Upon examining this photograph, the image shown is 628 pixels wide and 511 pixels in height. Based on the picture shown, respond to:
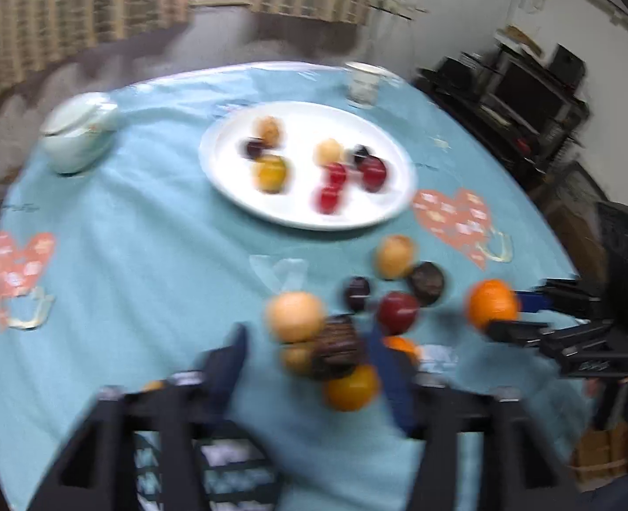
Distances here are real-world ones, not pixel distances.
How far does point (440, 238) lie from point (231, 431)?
0.298 meters

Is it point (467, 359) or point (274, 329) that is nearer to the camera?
point (274, 329)

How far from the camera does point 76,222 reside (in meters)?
0.222

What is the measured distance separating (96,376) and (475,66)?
175.1 cm

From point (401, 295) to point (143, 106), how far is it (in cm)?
49.7

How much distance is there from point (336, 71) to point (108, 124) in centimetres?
50.3

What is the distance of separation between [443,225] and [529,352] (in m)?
0.204

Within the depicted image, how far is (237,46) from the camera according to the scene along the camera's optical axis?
771 mm

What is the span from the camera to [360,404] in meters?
0.170

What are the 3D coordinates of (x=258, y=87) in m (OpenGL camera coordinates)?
(-0.102, 0.318, -0.432)

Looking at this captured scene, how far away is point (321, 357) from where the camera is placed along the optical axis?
16.4 centimetres

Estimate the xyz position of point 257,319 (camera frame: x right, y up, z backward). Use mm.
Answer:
(-46, -53, -215)

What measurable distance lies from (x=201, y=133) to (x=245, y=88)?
0.168 m

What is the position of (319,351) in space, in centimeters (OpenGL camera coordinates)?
(0.3, -6.2, -16.8)

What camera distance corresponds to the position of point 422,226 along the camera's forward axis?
0.310 meters

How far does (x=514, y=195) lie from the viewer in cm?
40.0

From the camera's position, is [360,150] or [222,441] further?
[360,150]

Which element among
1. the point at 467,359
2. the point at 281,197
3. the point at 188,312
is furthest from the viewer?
the point at 281,197

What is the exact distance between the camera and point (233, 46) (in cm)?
76.2

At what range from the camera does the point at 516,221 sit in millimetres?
364

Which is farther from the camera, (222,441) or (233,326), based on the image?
(233,326)

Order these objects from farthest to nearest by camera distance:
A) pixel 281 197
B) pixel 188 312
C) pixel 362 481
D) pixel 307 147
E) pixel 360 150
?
pixel 307 147, pixel 360 150, pixel 281 197, pixel 188 312, pixel 362 481

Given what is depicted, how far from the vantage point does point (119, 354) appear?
169 millimetres
